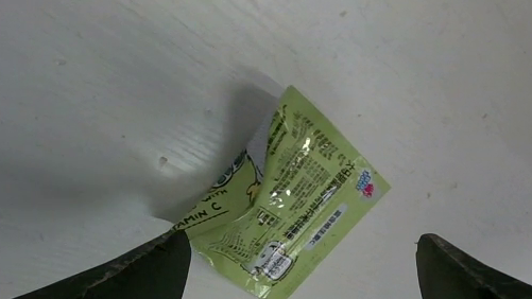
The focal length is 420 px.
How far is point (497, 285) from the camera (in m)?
0.094
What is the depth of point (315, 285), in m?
0.238
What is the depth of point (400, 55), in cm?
19.1
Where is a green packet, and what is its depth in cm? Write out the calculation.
Position in the image: (266, 228)
Opposite edges: (216, 268), (341, 135)
Size in the image = √((341 − 216)² + (268 − 135)²) = 183 px
Actual size ≈ 8.2 cm
Distance = focal length × actual size ÷ size in the image = 420 × 8.2 ÷ 183 = 18.8 cm
